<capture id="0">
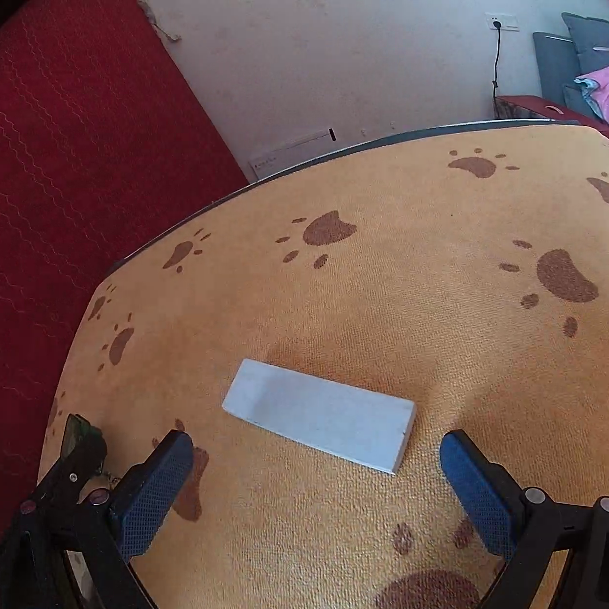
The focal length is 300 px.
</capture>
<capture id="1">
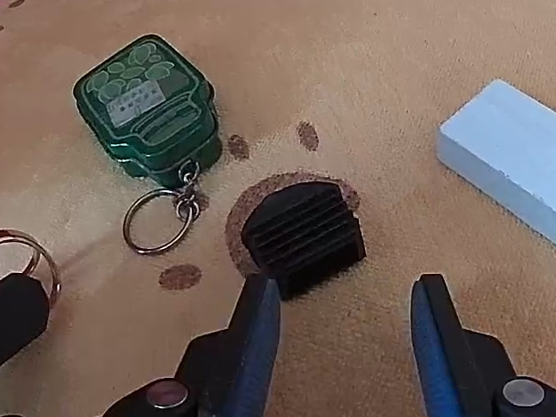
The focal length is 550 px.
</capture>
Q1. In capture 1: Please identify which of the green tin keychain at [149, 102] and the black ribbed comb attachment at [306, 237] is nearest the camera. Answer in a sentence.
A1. In the comparison between the green tin keychain at [149, 102] and the black ribbed comb attachment at [306, 237], the closer to the camera is the black ribbed comb attachment.

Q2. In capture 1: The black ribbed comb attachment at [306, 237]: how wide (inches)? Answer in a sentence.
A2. To fit around the black ribbed comb attachment at [306, 237], the fingers should spread 1.2 in.

